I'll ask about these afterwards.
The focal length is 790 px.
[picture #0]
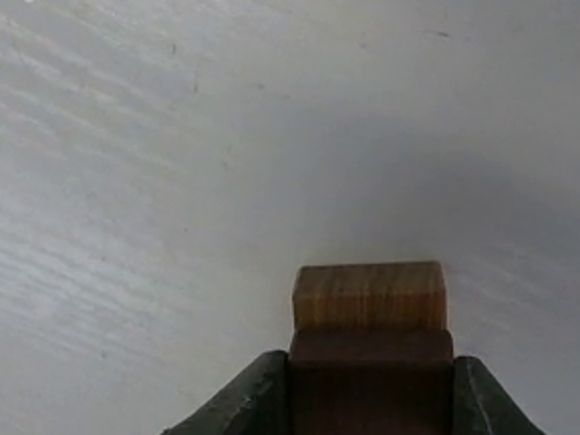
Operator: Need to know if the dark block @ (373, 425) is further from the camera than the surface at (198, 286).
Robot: No.
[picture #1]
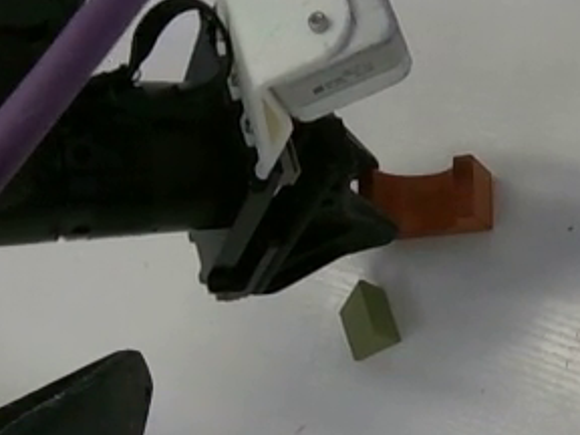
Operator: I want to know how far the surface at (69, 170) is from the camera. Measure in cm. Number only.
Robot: 27
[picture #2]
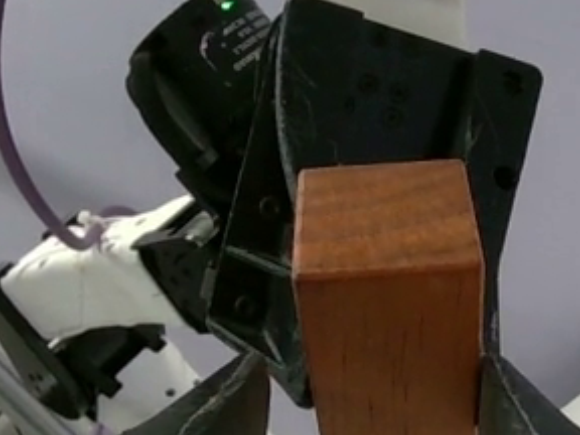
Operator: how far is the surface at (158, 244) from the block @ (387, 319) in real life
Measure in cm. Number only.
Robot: 29
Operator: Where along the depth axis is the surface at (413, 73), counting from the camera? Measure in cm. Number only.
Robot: 24
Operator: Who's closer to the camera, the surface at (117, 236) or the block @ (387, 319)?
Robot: block @ (387, 319)
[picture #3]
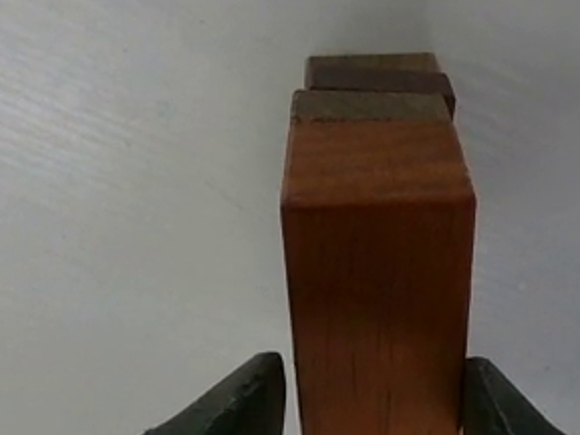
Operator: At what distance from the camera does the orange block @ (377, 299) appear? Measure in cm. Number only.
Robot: 13
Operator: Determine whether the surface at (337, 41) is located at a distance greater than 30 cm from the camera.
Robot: No.
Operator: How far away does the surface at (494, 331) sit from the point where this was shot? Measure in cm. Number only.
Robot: 22
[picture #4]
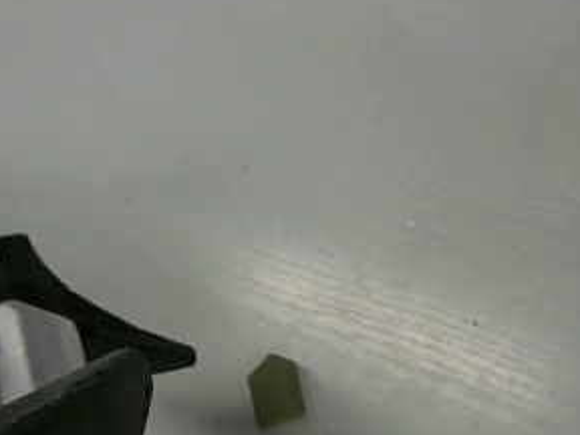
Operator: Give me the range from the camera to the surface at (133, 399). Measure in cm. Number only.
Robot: 15
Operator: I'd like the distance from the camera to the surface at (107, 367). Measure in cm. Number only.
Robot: 14
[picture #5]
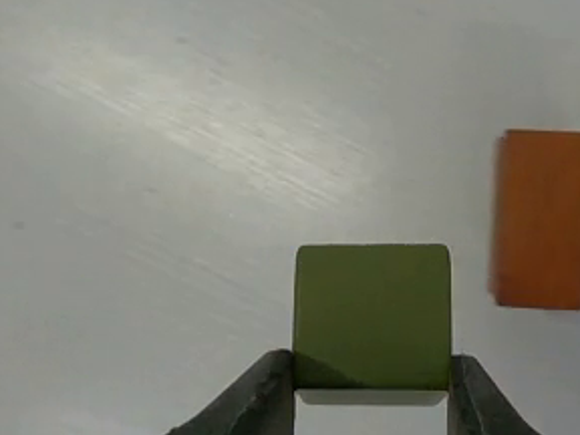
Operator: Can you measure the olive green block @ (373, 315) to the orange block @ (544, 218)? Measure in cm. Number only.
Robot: 13
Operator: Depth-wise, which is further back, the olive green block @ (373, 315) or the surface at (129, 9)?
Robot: surface at (129, 9)
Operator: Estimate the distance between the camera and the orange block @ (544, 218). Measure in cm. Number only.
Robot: 26
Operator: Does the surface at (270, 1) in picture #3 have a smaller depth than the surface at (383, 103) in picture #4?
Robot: Yes.
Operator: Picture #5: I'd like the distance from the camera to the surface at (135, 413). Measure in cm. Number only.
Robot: 37
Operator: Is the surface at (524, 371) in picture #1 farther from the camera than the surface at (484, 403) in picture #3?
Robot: Yes.
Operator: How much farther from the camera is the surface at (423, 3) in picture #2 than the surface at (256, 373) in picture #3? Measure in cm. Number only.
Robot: 13
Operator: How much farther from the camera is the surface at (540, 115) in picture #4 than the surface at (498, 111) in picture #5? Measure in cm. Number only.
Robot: 6
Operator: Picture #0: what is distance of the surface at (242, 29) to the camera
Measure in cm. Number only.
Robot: 15
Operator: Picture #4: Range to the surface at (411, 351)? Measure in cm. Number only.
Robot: 39
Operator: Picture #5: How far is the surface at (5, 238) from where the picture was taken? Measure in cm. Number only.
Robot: 38
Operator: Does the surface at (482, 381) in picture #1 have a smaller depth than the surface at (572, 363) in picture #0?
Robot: No.
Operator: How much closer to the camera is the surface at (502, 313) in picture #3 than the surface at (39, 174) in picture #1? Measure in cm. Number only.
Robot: 5
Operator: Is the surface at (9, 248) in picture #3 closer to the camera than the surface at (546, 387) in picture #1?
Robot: Yes.
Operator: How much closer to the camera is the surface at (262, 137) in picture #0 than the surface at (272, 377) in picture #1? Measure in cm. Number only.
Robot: 26
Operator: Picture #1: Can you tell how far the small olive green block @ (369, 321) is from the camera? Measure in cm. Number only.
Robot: 38
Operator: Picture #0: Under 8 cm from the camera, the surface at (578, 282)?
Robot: No.
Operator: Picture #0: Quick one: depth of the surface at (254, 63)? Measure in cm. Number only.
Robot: 15
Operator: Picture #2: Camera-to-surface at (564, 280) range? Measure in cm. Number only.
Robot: 80
